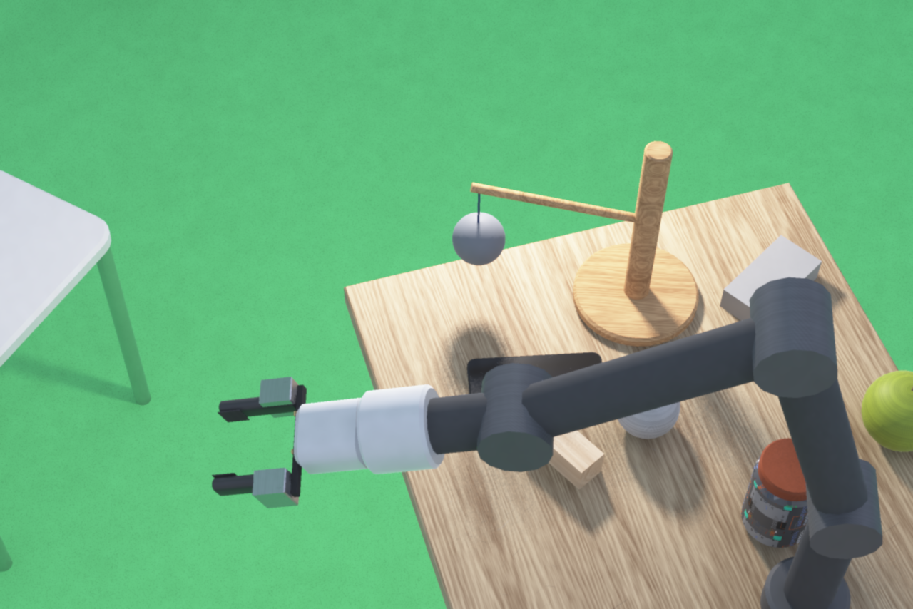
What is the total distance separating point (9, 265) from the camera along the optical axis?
2.347m

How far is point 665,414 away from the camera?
1.553 metres

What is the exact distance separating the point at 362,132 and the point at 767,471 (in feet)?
6.030

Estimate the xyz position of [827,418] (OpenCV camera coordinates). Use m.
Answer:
(0.286, 0.087, 1.187)

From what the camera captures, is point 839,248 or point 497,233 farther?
point 839,248

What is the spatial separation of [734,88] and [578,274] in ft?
5.406

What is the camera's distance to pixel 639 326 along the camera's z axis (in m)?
1.667

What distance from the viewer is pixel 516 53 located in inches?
129.81

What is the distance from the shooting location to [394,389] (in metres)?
1.279

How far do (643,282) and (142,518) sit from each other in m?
1.252

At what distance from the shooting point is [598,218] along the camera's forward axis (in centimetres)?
301.8

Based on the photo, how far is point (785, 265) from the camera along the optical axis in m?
1.700

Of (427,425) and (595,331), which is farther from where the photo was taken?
(595,331)

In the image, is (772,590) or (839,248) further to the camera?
(839,248)

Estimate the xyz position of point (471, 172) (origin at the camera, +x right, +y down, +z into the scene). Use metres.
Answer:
(0.029, -0.265, 3.089)

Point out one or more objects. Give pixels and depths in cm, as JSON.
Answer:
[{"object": "ball", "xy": [478, 239], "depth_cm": 161.3}]

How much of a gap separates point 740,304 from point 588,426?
0.506 meters

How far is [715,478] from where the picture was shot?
1.569 meters
